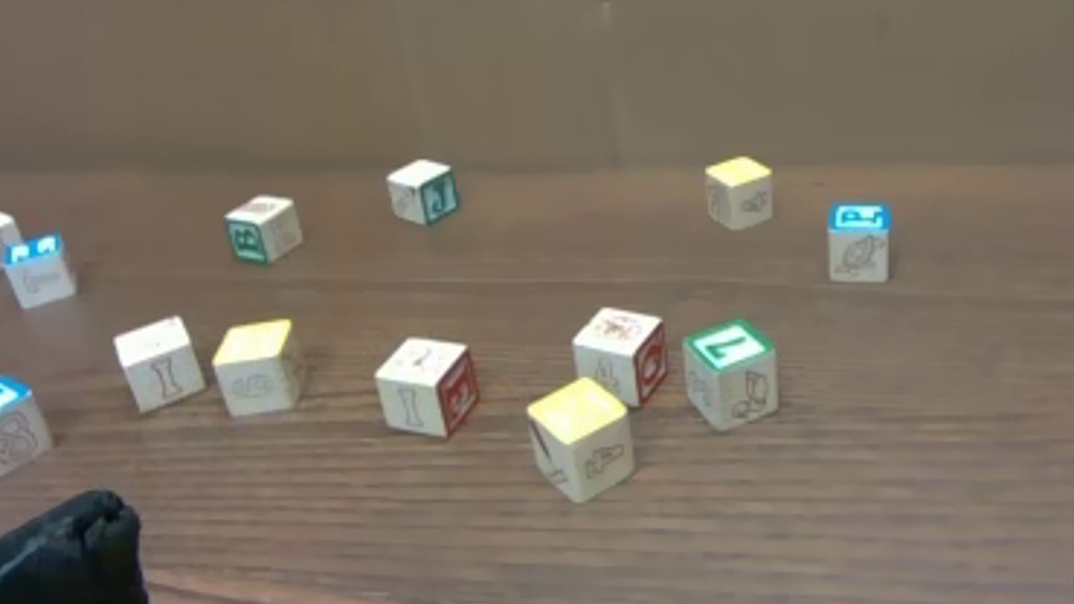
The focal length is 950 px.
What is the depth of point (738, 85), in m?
0.620
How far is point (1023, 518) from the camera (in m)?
0.331
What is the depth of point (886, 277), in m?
0.486
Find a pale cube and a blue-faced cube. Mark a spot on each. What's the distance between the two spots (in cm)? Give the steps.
Pale cube: at (730, 349), depth: about 39.0 cm
Blue-faced cube: at (857, 219), depth: about 48.0 cm
Gap across the image: about 9.1 cm
Depth gap = 48.0 - 39.0 = 9.0 cm
Straight-line distance = sqrt(gap across the image^2 + depth gap^2) = sqrt(9.1^2 + 9.0^2) = 12.8 cm
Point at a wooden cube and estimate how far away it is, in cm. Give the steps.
Position in the image: (579, 416)
Edge pixels: (558, 393), (607, 485)
Apparent span = sqrt((607 - 558)^2 + (485 - 393)^2) = 104 px
Actual span: about 4.0 cm
Depth = focal length * actual span / apparent span = 950 * 4.0 / 104 = 36.5 cm
